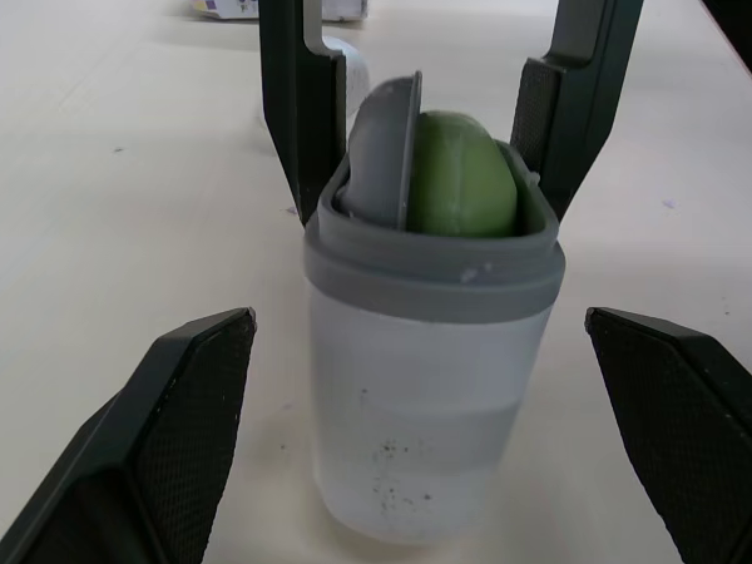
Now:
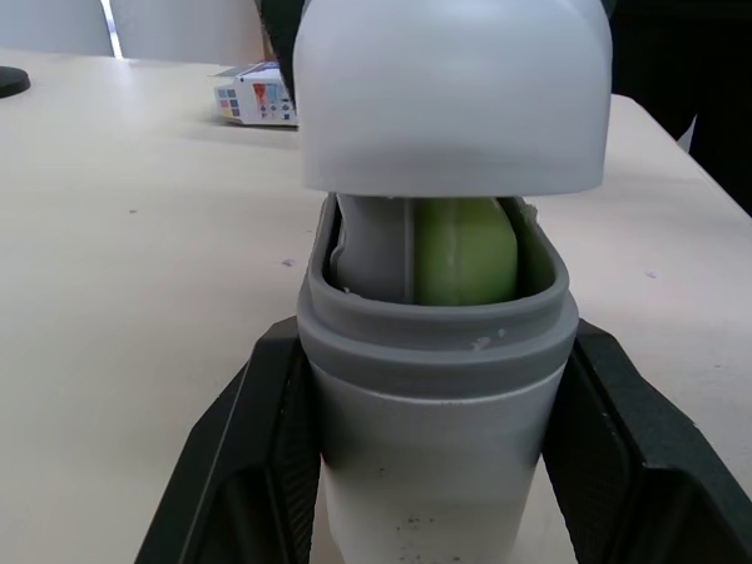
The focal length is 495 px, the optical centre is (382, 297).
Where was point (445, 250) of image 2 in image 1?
moved
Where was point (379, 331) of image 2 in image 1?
moved
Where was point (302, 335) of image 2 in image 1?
on the gripper
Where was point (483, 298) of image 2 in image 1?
on the gripper
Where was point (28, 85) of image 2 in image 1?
out of view
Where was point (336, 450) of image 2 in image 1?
on the gripper
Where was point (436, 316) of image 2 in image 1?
moved
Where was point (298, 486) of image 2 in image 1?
on the gripper
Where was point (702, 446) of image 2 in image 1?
on the gripper
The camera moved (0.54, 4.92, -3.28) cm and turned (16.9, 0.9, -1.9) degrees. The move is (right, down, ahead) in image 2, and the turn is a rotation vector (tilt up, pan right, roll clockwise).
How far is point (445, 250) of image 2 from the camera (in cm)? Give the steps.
In image 1: it moved, so can't triangulate
Depth ≈ 6.7 cm
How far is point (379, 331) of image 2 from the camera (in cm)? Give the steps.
In image 1: it moved, so can't triangulate
Depth ≈ 6.5 cm
